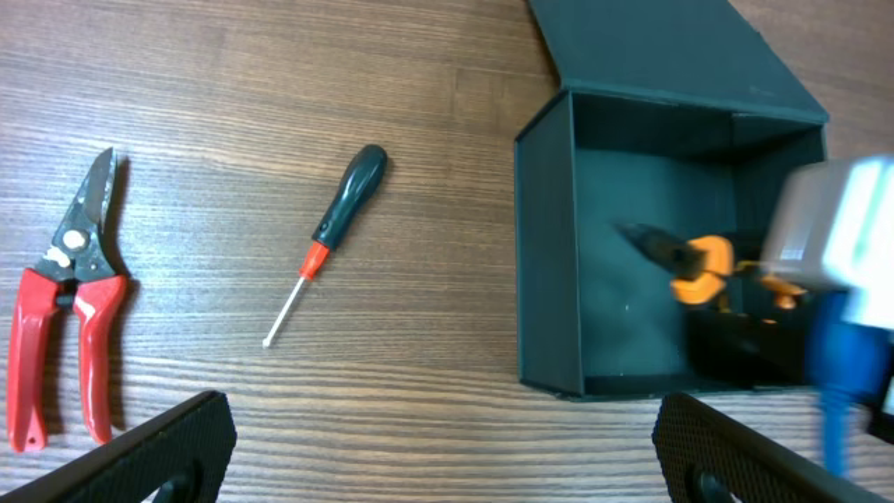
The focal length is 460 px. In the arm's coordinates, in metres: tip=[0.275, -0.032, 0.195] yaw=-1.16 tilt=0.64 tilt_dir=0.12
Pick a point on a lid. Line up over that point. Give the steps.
Lid: pixel (647, 49)
Spot straight below the gripper: (378, 352)
Gap right in the picture ≈ 0.172 m
Gap up in the picture ≈ 0.205 m
Picture right, in the arm's axes = (cos(yaw), sin(yaw)) = (cos(-1.16), sin(-1.16)) = (0.399, -0.917)
Picture up, in the arm's axes = (-sin(yaw), cos(yaw)) = (0.917, 0.399)
Move = gap right × picture right + gap up × picture up = 0.172 × (0.399, -0.917) + 0.205 × (0.917, 0.399) = (0.257, -0.076) m
New position = tip + move = (0.275, -0.032) + (0.257, -0.076) = (0.532, -0.108) m
Length of the move = √(0.257² + (-0.076)²) = 0.268 m
Lined up before the move (within 0.02 m)? 0.268 ≥ 0.02, so no
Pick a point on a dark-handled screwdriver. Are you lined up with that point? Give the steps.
Dark-handled screwdriver: pixel (365, 172)
Spot straight below the gripper: (378, 352)
Gap right in the picture ≈ -0.013 m
Gap up in the picture ≈ 0.115 m
Picture right, in the arm's axes = (cos(yaw), sin(yaw)) = (cos(-1.16), sin(-1.16)) = (0.399, -0.917)
Picture up, in the arm's axes = (-sin(yaw), cos(yaw)) = (0.917, 0.399)
Move = gap right × picture right + gap up × picture up = -0.013 × (0.399, -0.917) + 0.115 × (0.917, 0.399) = (0.100, 0.058) m
New position = tip + move = (0.275, -0.032) + (0.100, 0.058) = (0.375, 0.026) m
Length of the move = √(0.100² + 0.058²) = 0.116 m
Lined up (within 0.02 m)? 0.116 ≥ 0.02, so no
